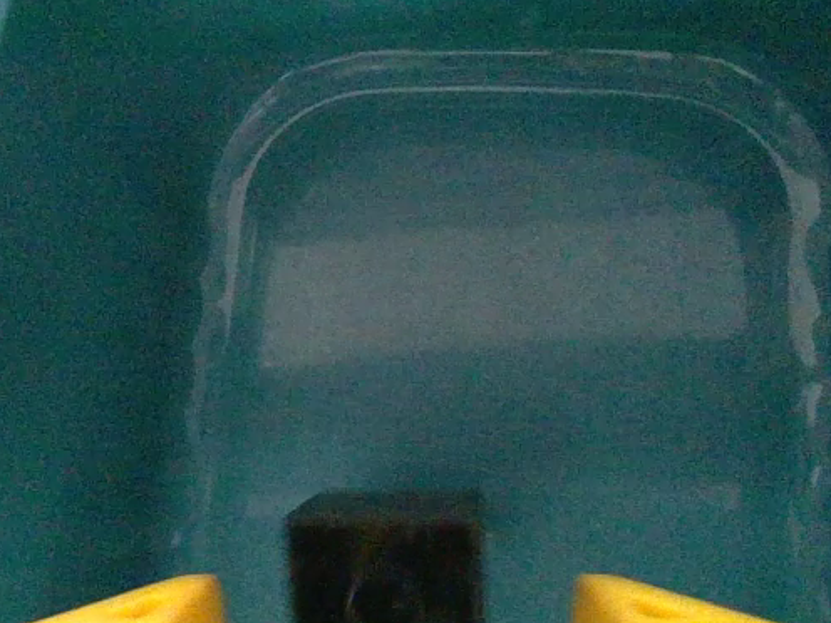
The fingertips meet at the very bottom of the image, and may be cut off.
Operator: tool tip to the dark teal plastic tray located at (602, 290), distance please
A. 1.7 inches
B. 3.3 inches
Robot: B. 3.3 inches
